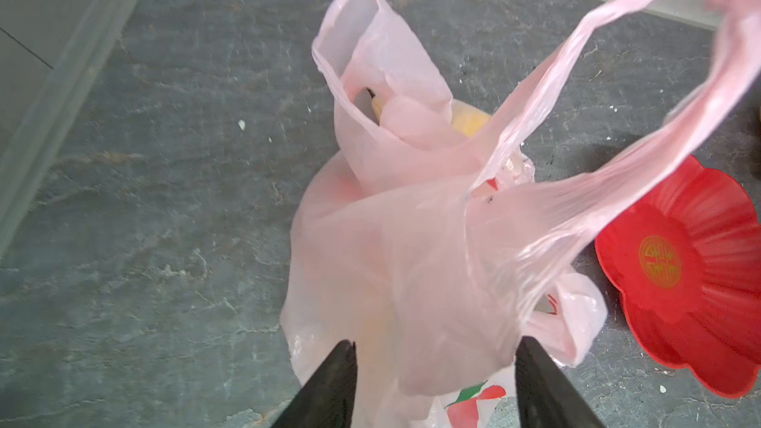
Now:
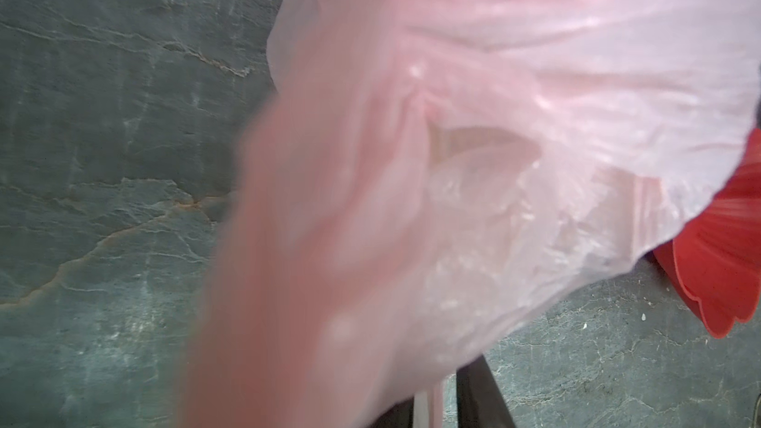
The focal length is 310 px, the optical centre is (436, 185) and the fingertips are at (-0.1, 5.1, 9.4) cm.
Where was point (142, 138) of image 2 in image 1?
[233, 390]
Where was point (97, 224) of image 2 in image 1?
out of view
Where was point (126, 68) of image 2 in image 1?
[221, 354]
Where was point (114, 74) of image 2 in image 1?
[217, 360]
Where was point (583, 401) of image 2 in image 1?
out of view
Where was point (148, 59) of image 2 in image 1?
[230, 345]
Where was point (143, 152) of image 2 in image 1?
[234, 398]
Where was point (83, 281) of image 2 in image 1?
out of view
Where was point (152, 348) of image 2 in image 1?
out of view
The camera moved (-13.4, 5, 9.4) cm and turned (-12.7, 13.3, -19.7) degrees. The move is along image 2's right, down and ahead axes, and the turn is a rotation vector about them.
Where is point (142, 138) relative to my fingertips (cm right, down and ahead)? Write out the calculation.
Same point in image 1: (233, 390)
Lens distortion: small, but non-square pixels can throw off triangulation
Estimated depth ≈ 14.2 cm
Right of the camera ≈ -13.5 cm
Down from the camera ≈ -2.0 cm
From the fingertips = (right, down, depth) - fingertips = (-13.5, -2.0, 14.2) - (-0.1, 5.1, 9.4) = (-13.4, -7.1, 4.8) cm
Between the fingers? no
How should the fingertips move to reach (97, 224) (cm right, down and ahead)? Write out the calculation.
Same point in image 1: out of view, so can't triangulate
Estimated depth ≈ 13.4 cm
Right of the camera = (x - centre x) · depth / focal length = (97 - 436) · 13.4 / 310 = -14.7 cm
Down from the camera = (y - centre y) · depth / focal length = (224 - 185) · 13.4 / 310 = 1.7 cm
From the fingertips = (right, down, depth) - fingertips = (-14.7, 1.7, 13.4) - (-0.1, 5.1, 9.4) = (-14.6, -3.4, 4.0) cm
Between the fingers? no
